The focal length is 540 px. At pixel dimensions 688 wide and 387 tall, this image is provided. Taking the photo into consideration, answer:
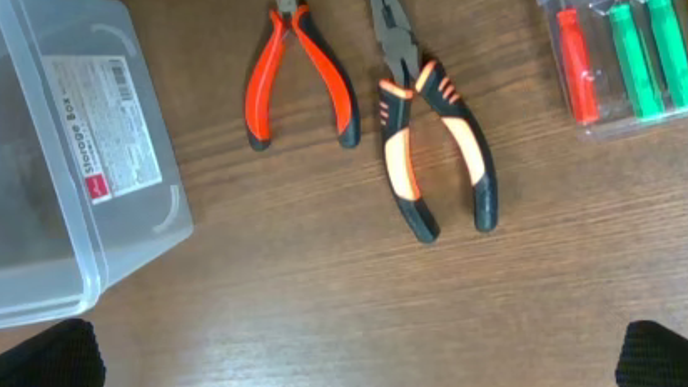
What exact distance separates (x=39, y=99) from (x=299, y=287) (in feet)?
0.598

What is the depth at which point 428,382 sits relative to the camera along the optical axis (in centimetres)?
33.1

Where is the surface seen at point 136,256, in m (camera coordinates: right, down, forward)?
(-0.115, 0.034, 0.307)

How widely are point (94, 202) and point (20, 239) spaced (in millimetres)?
210

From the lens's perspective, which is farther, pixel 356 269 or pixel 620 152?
pixel 356 269

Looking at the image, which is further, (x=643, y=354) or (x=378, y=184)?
(x=378, y=184)

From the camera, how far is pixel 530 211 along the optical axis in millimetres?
282

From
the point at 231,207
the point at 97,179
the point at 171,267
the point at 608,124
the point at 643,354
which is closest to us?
the point at 643,354

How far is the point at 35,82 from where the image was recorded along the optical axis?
0.873 feet

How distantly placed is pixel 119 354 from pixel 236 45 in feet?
0.861

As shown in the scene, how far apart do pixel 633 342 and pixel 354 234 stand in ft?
0.778

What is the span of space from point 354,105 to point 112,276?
155mm

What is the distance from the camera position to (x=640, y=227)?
0.864 ft

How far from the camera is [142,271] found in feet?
1.317

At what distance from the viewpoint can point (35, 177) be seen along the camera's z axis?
0.422 m

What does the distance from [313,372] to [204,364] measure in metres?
0.088

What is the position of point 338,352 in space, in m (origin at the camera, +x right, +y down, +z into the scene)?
(-0.003, 0.100, 0.352)

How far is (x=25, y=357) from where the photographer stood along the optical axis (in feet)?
0.259

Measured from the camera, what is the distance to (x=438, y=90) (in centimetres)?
26.8

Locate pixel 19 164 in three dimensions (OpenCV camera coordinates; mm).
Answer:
(-252, -23, 425)

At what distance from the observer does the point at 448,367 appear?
0.324 m

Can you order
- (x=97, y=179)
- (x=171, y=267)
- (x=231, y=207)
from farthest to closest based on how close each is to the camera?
(x=171, y=267), (x=231, y=207), (x=97, y=179)

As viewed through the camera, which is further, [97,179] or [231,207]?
[231,207]
